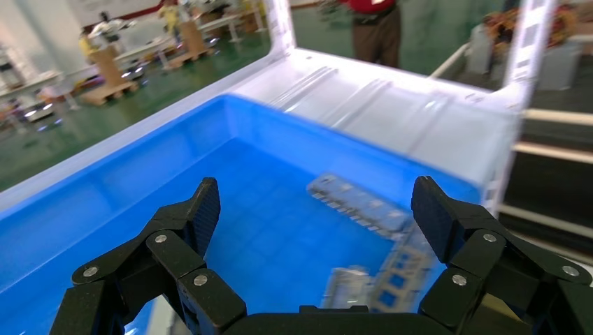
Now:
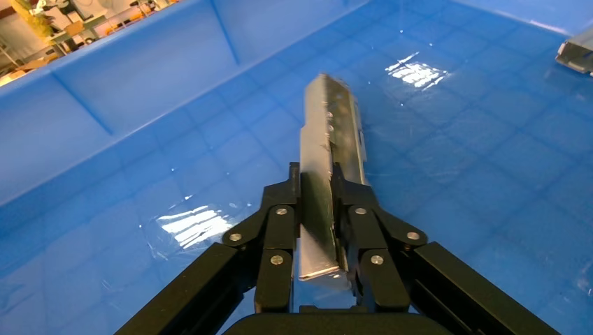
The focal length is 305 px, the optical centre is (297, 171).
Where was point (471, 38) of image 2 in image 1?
[270, 178]
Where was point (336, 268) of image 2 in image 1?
out of view
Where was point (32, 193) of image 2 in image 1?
out of view
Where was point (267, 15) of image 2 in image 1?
[137, 175]
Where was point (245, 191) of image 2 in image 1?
hidden
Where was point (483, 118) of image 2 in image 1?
[272, 232]
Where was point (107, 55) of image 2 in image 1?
[4, 226]
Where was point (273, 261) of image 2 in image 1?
on the gripper
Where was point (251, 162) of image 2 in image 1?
hidden
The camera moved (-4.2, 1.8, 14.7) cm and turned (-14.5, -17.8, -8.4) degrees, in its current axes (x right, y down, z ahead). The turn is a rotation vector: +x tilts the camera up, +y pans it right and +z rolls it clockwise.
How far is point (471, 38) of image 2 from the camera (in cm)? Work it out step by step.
Match in image 1: (270, 178)
Lens distortion: small
Without the rotation = (270, 178) rotated by (14.5, 17.8, 8.4) degrees = (372, 101)
Parallax in x = 372 - 471 = -99 px
Pixels from centre = 372 - 297 = 75 px
Depth = (focal length × move right - pixels from centre × move ahead) / parallax = (305 × (-4.2) - 75 × 14.7) / (-99) = (-1281 - 1102.5) / (-99) = -2383.5 / (-99) = 24.1 cm
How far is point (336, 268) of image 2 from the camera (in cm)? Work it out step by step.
Match in image 1: out of view, so can't triangulate
Estimated depth ≈ 13.0 cm
